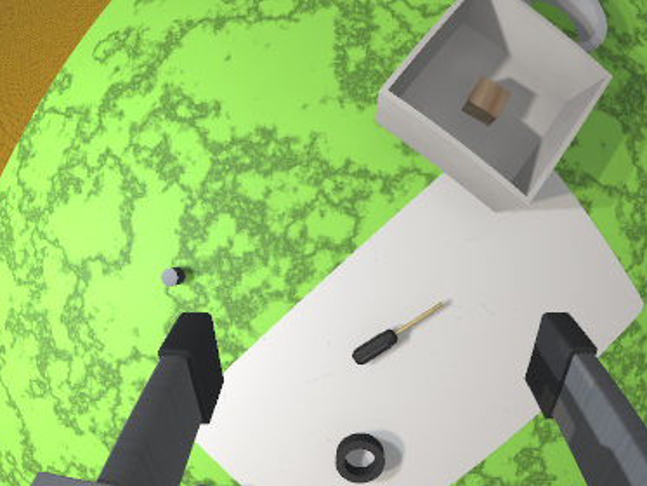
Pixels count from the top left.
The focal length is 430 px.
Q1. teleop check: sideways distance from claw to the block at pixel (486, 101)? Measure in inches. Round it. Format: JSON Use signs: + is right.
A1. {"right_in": 5}

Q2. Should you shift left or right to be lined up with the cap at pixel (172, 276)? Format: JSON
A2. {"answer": "left"}

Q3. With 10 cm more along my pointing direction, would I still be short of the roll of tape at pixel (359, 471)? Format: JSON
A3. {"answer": true}

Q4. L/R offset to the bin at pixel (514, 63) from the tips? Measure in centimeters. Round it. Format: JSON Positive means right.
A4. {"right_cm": 16}

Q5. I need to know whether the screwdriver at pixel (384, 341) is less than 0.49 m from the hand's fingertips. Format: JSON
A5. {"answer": true}

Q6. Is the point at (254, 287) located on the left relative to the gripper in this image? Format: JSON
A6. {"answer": true}

